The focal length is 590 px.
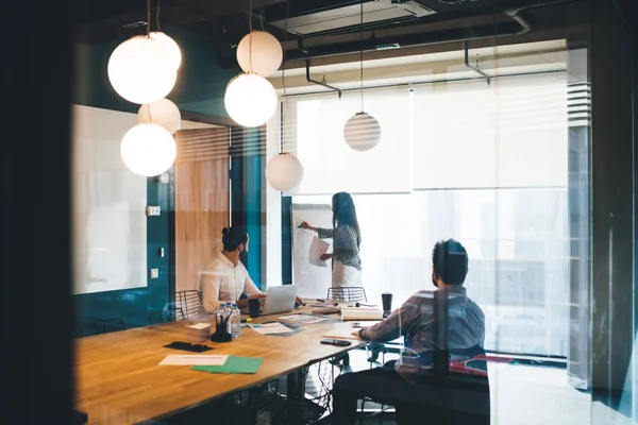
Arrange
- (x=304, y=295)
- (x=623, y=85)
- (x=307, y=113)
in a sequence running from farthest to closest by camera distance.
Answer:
1. (x=307, y=113)
2. (x=304, y=295)
3. (x=623, y=85)

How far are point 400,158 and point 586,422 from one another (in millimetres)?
2504

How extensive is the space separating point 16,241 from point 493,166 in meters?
4.25

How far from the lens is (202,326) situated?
3.39 m

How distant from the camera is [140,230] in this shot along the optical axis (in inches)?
199

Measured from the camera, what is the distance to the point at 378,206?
4.98 metres

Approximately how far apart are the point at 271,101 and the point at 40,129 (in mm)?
2191

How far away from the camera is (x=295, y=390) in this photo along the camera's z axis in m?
3.41

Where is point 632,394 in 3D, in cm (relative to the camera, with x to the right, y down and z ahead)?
(198, 116, 371)

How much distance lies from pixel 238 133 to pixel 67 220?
585 centimetres

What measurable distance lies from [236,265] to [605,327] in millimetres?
2598

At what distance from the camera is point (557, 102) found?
4223 mm

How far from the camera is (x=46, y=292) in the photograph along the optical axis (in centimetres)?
55

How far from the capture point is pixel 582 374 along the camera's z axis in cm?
404

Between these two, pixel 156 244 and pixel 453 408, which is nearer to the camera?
pixel 453 408

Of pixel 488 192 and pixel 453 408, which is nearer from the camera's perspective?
pixel 453 408

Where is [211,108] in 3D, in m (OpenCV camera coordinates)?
(-1.07, -1.03, 5.80)

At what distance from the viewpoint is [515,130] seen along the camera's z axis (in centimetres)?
419

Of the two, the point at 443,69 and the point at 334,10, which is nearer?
the point at 334,10

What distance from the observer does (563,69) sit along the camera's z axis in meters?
4.41

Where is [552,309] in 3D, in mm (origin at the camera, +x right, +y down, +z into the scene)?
(1610, 671, 4043)

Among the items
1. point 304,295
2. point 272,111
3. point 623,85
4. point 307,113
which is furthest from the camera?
point 307,113

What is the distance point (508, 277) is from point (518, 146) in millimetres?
952
